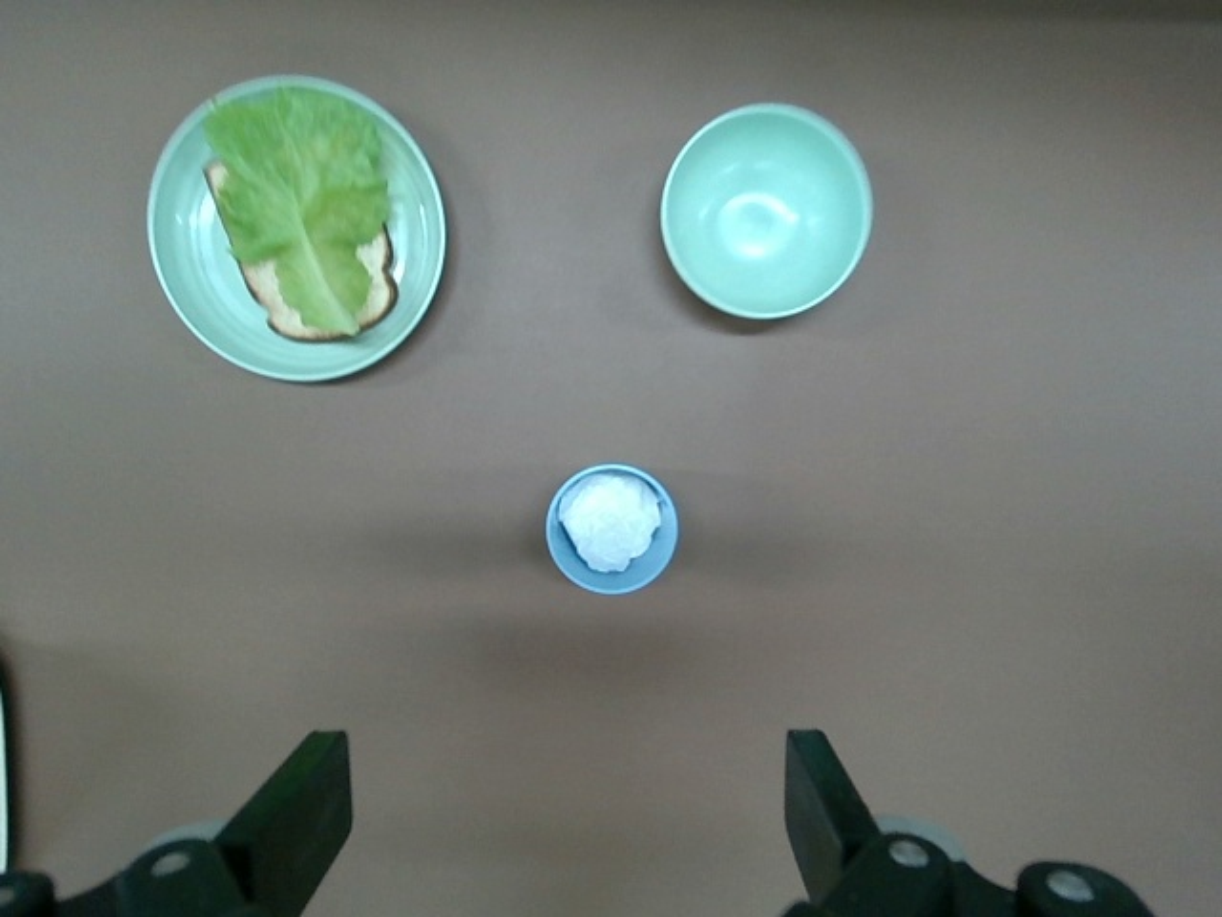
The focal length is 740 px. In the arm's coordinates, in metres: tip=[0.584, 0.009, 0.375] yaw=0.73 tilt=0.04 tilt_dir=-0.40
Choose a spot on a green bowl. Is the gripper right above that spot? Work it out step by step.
Green bowl: at (766, 195)
Going straight down, the gripper lands at: (592, 494)
Gap right in the picture ≈ 0.125 m
Gap up in the picture ≈ 0.201 m
Picture right, in the arm's axes = (cos(yaw), sin(yaw)) = (cos(0.73), sin(0.73)) = (0.745, 0.667)
Picture up, in the arm's axes = (-sin(yaw), cos(yaw)) = (-0.667, 0.745)
Move = gap right × picture right + gap up × picture up = 0.125 × (0.745, 0.667) + 0.201 × (-0.667, 0.745) = (-0.041, 0.233) m
Goal = tip + move = (0.584, 0.009) + (-0.041, 0.233) = (0.543, 0.242) m
Distance to move = √((-0.041)² + 0.233²) = 0.237 m
Lined up (within 0.02 m)? 0.237 ≥ 0.02, so no
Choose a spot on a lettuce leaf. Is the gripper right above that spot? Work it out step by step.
Lettuce leaf: at (302, 199)
Going straight down, the gripper lands at: (592, 494)
Gap right in the picture ≈ -0.186 m
Gap up in the picture ≈ 0.199 m
Picture right, in the arm's axes = (cos(yaw), sin(yaw)) = (cos(0.73), sin(0.73)) = (0.745, 0.667)
Picture up, in the arm's axes = (-sin(yaw), cos(yaw)) = (-0.667, 0.745)
Move = gap right × picture right + gap up × picture up = -0.186 × (0.745, 0.667) + 0.199 × (-0.667, 0.745) = (-0.271, 0.024) m
Goal = tip + move = (0.584, 0.009) + (-0.271, 0.024) = (0.313, 0.033) m
Distance to move = √((-0.271)² + 0.024²) = 0.272 m
Lined up (within 0.02 m)? 0.272 ≥ 0.02, so no
